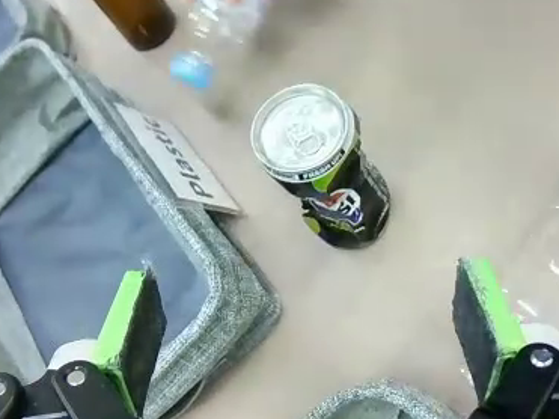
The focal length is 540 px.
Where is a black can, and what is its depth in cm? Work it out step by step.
Position in the image: (306, 131)
Endpoints: (292, 192), (360, 140)
Apparent span = sqrt((360 - 292)^2 + (192 - 140)^2) = 86 px
Real span ≈ 4.6 cm
Distance from the camera = focal length * real span / apparent span = 540 * 4.6 / 86 = 28.9 cm
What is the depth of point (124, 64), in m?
0.522
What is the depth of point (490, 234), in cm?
36.2
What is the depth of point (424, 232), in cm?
37.5
